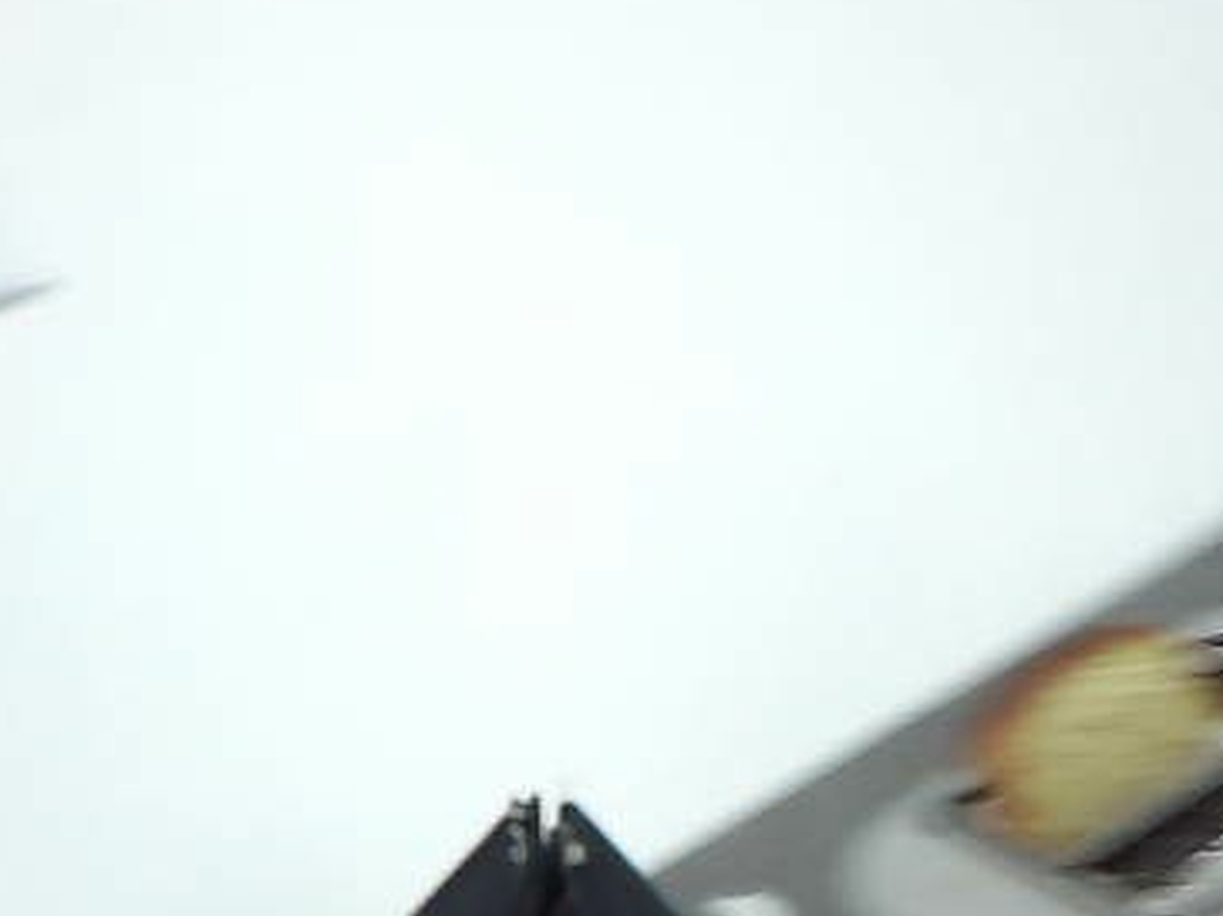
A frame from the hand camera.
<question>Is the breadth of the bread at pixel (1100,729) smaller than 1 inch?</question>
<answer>no</answer>
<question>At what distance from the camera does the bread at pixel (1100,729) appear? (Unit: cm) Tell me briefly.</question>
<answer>The bread at pixel (1100,729) sits 56.3 centimetres from the camera.</answer>
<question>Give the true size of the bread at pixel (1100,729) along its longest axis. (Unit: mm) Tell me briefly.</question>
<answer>The physical length of the bread at pixel (1100,729) comes to roughly 105 millimetres.</answer>
